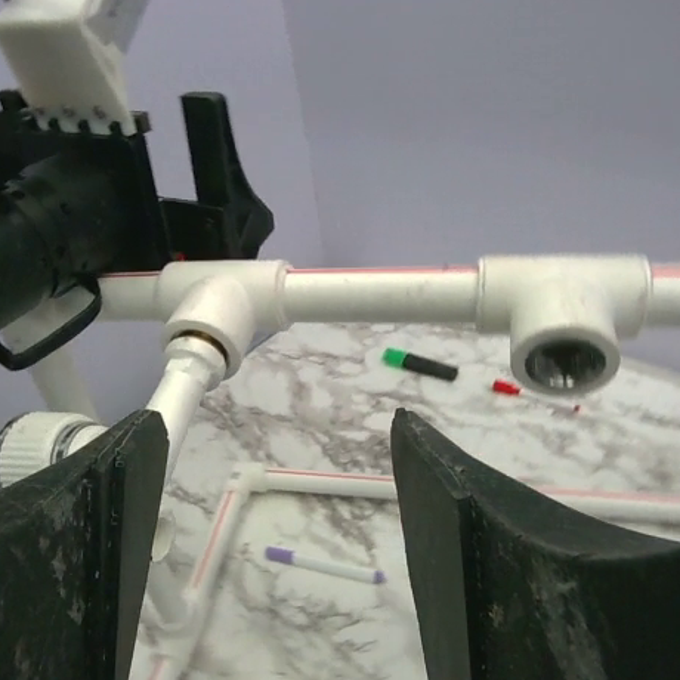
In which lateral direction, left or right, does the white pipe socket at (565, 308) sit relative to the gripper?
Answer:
Right
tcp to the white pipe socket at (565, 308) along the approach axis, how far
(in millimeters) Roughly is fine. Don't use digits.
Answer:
Sixty-four millimetres
